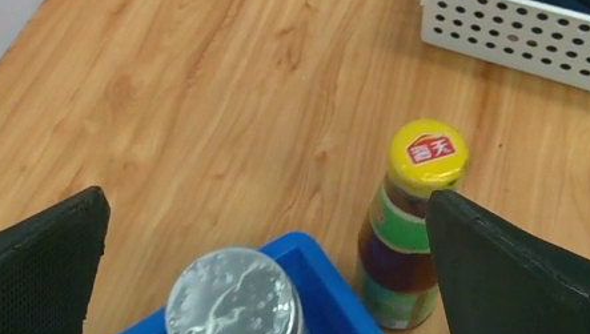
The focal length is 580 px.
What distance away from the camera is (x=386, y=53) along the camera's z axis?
0.510m

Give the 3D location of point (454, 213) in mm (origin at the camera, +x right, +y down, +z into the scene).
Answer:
(35, 10, 129)

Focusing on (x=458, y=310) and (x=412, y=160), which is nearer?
(x=458, y=310)

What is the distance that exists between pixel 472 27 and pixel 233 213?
24.4 centimetres

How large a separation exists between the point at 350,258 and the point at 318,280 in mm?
95

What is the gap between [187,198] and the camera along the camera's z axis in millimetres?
452

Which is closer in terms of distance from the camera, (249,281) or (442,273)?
(442,273)

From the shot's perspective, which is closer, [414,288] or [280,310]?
[280,310]

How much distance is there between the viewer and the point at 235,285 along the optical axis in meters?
0.252

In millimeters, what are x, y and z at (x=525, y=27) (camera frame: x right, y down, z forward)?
(176, -107, 441)

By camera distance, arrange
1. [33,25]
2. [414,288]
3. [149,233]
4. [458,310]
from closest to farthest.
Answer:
[458,310], [414,288], [149,233], [33,25]

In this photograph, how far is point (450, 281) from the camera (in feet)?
0.433

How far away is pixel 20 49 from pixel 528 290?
0.561m

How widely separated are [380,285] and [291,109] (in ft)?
0.684

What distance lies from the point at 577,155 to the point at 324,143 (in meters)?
0.193

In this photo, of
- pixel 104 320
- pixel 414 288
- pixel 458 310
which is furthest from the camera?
pixel 104 320

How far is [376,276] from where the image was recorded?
1.037 feet

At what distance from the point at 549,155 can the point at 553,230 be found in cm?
6.3

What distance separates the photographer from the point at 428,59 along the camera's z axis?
0.505m

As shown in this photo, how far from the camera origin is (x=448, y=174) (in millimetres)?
235

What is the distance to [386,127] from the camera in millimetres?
472

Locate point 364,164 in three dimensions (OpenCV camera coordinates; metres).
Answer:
(0.054, -0.003, 0.457)

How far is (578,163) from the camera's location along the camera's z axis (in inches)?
17.51
